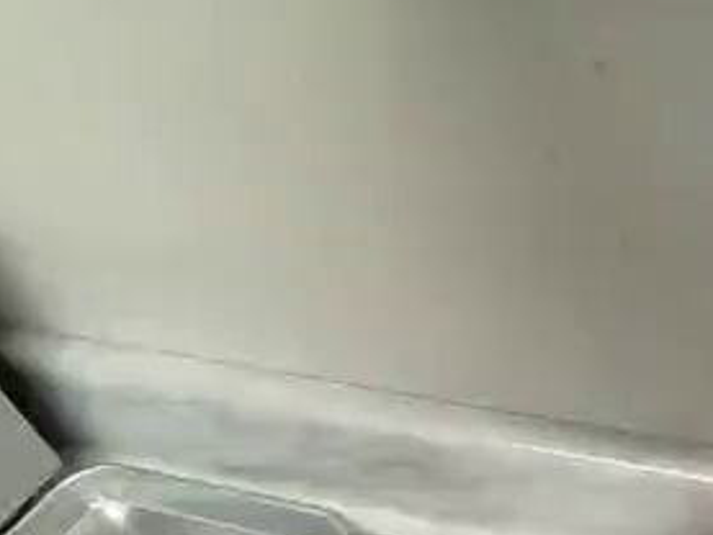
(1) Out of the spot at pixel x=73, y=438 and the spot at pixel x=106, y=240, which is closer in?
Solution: The spot at pixel x=106, y=240.
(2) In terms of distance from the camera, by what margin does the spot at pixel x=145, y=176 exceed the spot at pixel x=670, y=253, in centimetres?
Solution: 13.3 centimeters.
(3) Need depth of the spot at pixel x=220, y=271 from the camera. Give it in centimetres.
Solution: 41.7 centimeters.
